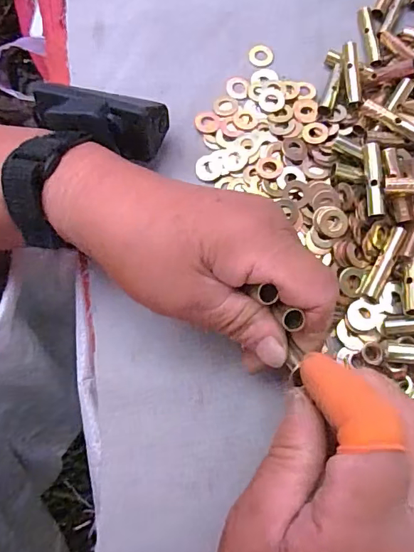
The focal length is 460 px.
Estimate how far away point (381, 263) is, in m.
0.249
